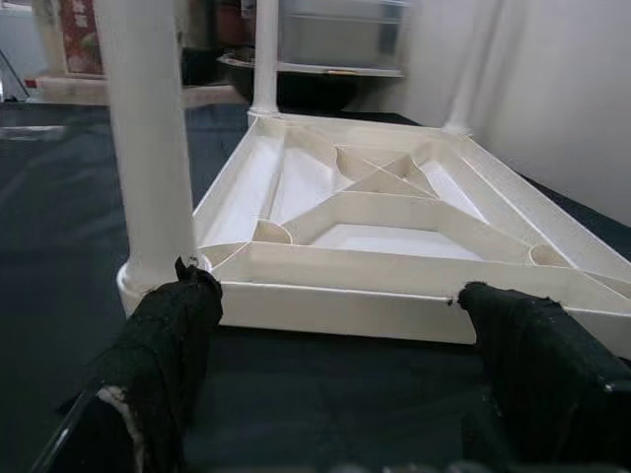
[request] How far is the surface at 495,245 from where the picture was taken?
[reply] I'd estimate 32.5 cm.
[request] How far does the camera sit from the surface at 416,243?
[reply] Somewhere near 34.9 cm.
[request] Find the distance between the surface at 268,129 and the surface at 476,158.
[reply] Looks like 30.1 cm.
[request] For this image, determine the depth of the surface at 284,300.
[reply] Depth: 21.7 cm.
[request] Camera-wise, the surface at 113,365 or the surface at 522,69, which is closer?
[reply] The surface at 113,365.
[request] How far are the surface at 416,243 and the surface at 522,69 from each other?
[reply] 41.9 cm
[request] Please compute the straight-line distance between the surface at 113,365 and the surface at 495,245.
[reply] It comes to 31.6 cm.
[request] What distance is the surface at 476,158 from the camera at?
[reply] The camera is 54.9 cm from the surface at 476,158.
